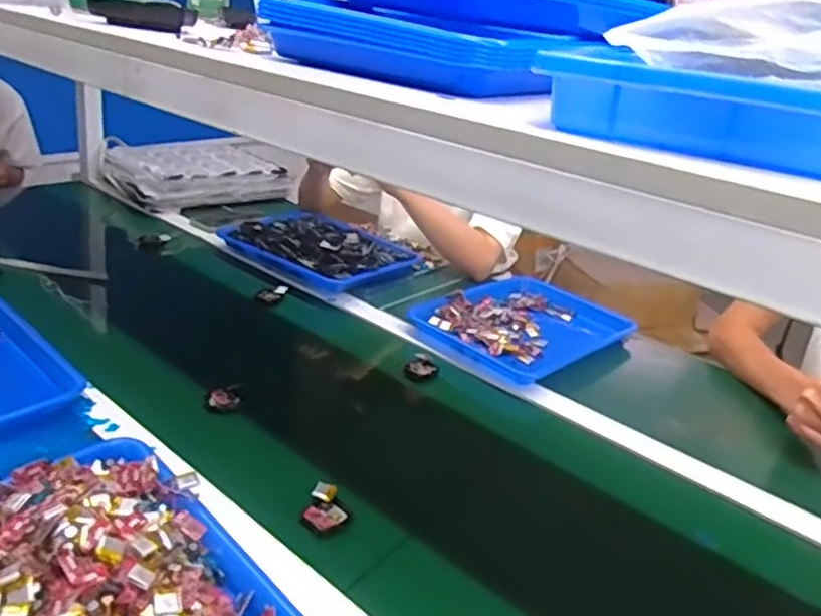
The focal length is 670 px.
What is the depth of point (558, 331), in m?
1.032
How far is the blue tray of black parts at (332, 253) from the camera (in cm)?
119.8
